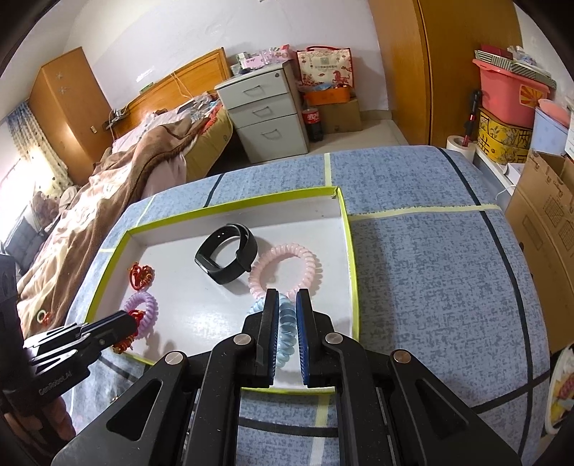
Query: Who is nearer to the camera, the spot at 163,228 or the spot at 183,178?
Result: the spot at 163,228
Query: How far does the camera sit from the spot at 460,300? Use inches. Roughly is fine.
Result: about 4 inches
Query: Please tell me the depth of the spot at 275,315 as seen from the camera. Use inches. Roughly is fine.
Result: about 4 inches
